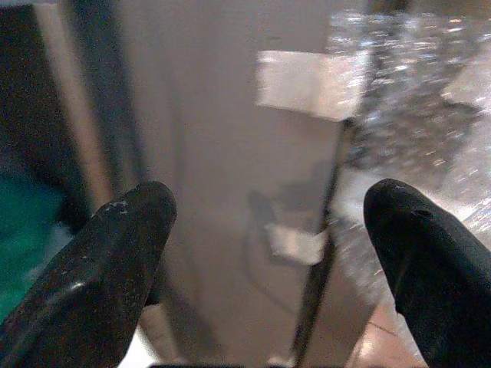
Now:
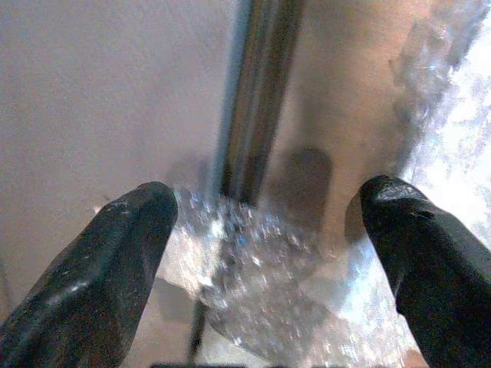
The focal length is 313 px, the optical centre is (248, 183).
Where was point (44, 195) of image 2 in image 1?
[229, 42]
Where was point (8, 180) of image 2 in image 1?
[203, 35]
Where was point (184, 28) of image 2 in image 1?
out of view
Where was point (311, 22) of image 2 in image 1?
out of view
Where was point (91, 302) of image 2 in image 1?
on the gripper
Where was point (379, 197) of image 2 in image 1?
on the gripper
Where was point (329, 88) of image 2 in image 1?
out of view
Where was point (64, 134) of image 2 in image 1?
out of view
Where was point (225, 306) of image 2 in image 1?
[372, 117]
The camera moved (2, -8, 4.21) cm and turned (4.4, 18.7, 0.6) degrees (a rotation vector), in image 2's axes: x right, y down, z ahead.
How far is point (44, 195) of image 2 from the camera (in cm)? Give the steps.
In image 1: (229, 42)
Lens distortion: small
Corrected for the turn = (229, 42) rotated by (-4.4, -18.7, -0.6) degrees = (121, 61)
Disparity in y = 61 − 195 = -134 px
Pixels from centre = 61 − 183 = -122 px
Depth = (focal length × move down − pixels from centre × move ahead) / disparity = (313 × (-8) − (-122) × 4.21) / (-134) = (-2504 − (-513.62)) / (-134) = -1990.38 / (-134) = 14.9 cm
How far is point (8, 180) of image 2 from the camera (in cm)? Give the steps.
In image 1: (203, 35)
Lens distortion: small
Corrected for the turn = (203, 35) rotated by (-4.4, -18.7, -0.6) degrees = (91, 51)
Disparity in y = 51 − 180 = -129 px
Pixels from centre = 51 − 183 = -132 px
Depth = (focal length × move down − pixels from centre × move ahead) / disparity = (313 × (-8) − (-132) × 4.21) / (-129) = (-2504 − (-555.72)) / (-129) = -1948.28 / (-129) = 15.1 cm
